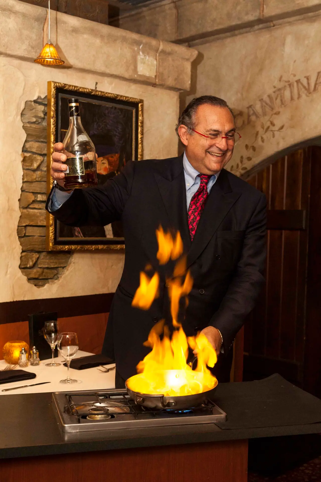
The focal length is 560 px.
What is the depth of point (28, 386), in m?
2.625
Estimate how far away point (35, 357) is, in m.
3.131
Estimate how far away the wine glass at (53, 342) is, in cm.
300.8
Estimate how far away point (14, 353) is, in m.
3.152
